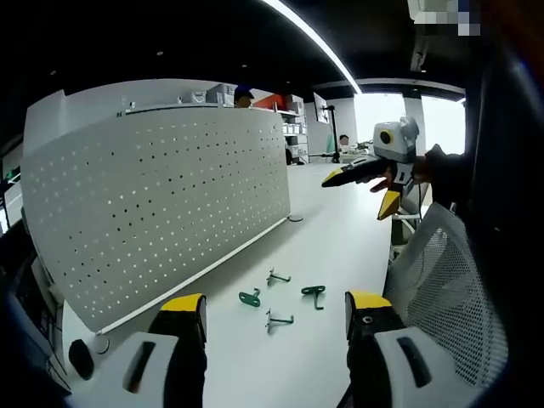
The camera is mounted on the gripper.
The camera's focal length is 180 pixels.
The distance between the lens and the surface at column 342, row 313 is 0.252 m.
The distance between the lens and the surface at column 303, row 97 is 4.939 m.
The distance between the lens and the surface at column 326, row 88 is 4.498 m.
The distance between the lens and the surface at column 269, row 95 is 4.251 m.
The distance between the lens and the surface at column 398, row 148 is 0.227 m.
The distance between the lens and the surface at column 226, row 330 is 0.243 m.
